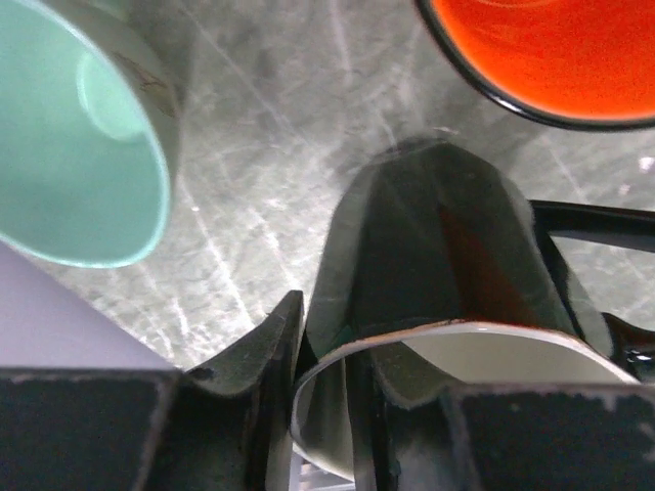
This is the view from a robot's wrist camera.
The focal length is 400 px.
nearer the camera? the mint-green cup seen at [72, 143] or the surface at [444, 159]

the surface at [444, 159]

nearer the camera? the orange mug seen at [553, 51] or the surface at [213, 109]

the orange mug seen at [553, 51]

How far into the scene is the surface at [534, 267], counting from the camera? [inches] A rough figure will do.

4 in

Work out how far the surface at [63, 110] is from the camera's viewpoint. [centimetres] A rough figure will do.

17 cm

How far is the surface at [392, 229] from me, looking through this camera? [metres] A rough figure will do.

0.11 m

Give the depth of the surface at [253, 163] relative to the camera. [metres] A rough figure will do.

0.18 m

